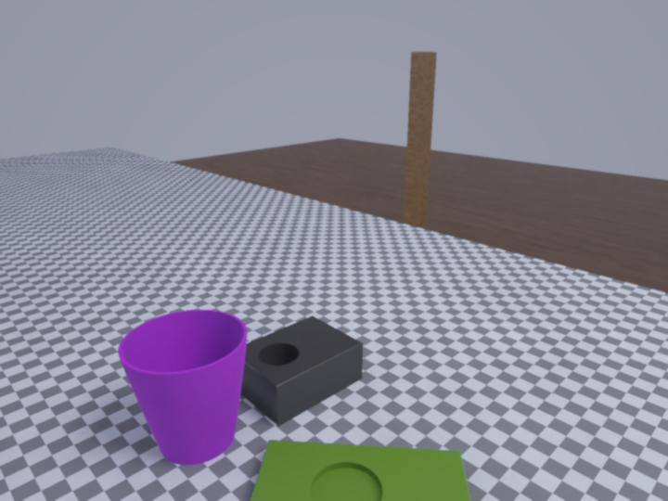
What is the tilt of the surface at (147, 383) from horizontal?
81°
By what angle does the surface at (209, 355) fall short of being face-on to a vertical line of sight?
80°
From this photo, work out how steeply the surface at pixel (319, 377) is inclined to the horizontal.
90°
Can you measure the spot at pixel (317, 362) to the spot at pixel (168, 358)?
8.3 cm
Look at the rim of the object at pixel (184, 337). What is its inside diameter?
5.8 cm
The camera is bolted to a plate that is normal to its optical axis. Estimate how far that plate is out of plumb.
21°
